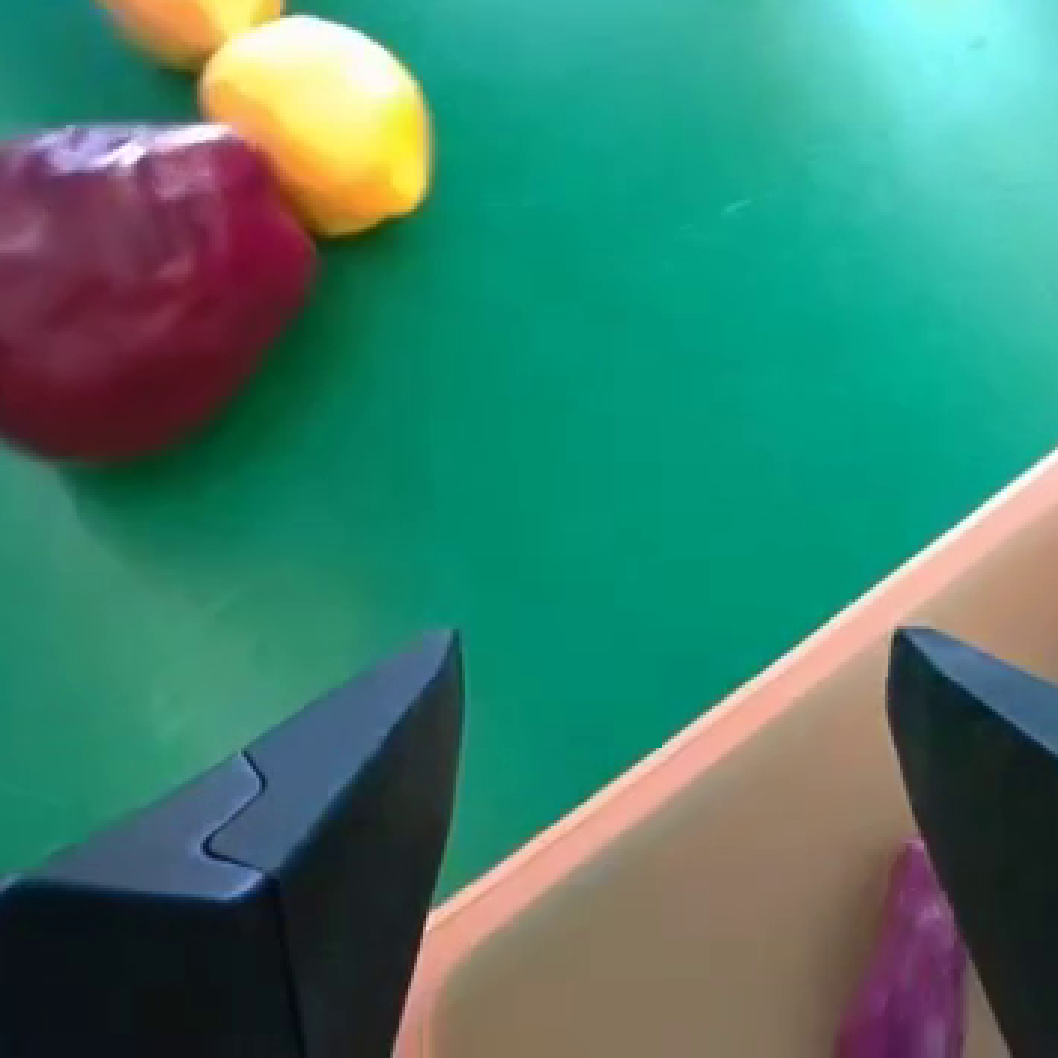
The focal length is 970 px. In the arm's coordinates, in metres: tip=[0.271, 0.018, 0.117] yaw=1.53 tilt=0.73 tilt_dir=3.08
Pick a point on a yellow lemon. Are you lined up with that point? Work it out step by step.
Yellow lemon: pixel (311, 90)
Where the gripper would land if lowered straight down: (652, 801)
Error right in the picture ≈ -0.087 m
Error up in the picture ≈ 0.170 m
Picture right, in the arm's axes = (cos(yaw), sin(yaw)) = (cos(1.53), sin(1.53)) = (0.041, 0.999)
Picture up, in the arm's axes = (-sin(yaw), cos(yaw)) = (-0.999, 0.041)
Move = error right × picture right + error up × picture up = -0.087 × (0.041, 0.999) + 0.170 × (-0.999, 0.041) = (-0.173, -0.080) m
Target = tip + move = (0.271, 0.018) + (-0.173, -0.080) = (0.098, -0.062) m
Distance to move = √((-0.173)² + (-0.080)²) = 0.191 m
Lined up (within 0.02 m)? 0.191 ≥ 0.02, so no
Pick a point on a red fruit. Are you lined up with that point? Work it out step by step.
Red fruit: pixel (99, 251)
Where the gripper would land if lowered straight down: (652, 801)
Error right in the picture ≈ -0.120 m
Error up in the picture ≈ 0.107 m
Picture right, in the arm's axes = (cos(yaw), sin(yaw)) = (cos(1.53), sin(1.53)) = (0.041, 0.999)
Picture up, in the arm's axes = (-sin(yaw), cos(yaw)) = (-0.999, 0.041)
Move = error right × picture right + error up × picture up = -0.120 × (0.041, 0.999) + 0.107 × (-0.999, 0.041) = (-0.112, -0.115) m
Target = tip + move = (0.271, 0.018) + (-0.112, -0.115) = (0.159, -0.097) m
Distance to move = √((-0.112)² + (-0.115)²) = 0.161 m
Lined up (within 0.02 m)? 0.161 ≥ 0.02, so no
